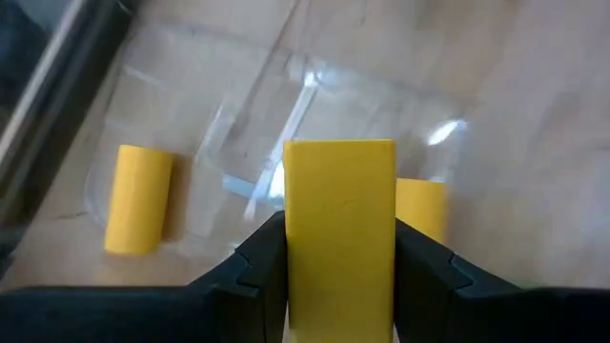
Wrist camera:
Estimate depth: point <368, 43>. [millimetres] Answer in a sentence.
The estimated depth of point <368, 43> from the camera is 193 millimetres.
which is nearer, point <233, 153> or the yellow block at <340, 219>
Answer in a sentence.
Checking point <233, 153> against the yellow block at <340, 219>, the one with less depth is the yellow block at <340, 219>.
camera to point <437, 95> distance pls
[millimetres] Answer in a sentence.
The z-distance from the camera to point <437, 95> is 190 millimetres.
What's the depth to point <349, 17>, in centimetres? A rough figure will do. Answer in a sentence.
Measured from the camera, point <349, 17> is 19 centimetres away.
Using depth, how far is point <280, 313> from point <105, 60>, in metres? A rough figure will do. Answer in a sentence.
From point <280, 313> to point <105, 60> it is 0.21 metres.
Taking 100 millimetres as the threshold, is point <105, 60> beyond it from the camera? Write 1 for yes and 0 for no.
1
